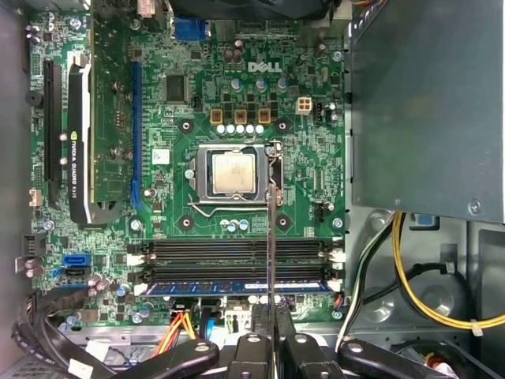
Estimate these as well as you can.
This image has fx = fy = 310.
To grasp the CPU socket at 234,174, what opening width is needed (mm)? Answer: 44 mm
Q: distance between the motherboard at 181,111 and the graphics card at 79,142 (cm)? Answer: 9.0 cm
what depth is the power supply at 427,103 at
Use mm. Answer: 151 mm
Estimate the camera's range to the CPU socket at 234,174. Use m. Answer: 0.238 m
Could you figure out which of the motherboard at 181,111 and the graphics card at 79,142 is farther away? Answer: the motherboard
